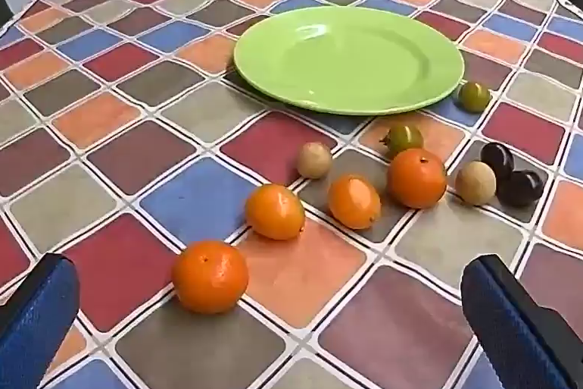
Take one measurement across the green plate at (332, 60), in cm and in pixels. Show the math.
Real span ≈ 21.7 cm
Edges: (234, 56), (463, 65)
Apparent span = √((463 − 234)² + (65 − 56)²) = 229 px
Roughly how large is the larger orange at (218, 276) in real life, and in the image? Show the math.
Real span ≈ 3.9 cm
Edges: (172, 276), (248, 276)
Apparent span = 248 − 172 = 76 px
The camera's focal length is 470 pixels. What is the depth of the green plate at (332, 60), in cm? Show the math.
Depth = focal length × real span ÷ apparent span = 470 × 21.7 ÷ 229 = 44.5 cm
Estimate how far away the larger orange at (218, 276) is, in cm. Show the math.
Depth = focal length × real span ÷ apparent span = 470 × 3.9 ÷ 76 = 24.1 cm
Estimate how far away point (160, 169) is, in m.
0.334
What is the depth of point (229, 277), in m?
0.225
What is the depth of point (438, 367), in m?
0.200
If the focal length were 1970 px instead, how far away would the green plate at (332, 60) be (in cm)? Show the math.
Depth = focal length × real span ÷ apparent span = 1970 × 21.7 ÷ 229 = 186.7 cm
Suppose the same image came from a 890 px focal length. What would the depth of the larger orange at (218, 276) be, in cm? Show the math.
Depth = focal length × real span ÷ apparent span = 890 × 3.9 ÷ 76 = 45.7 cm
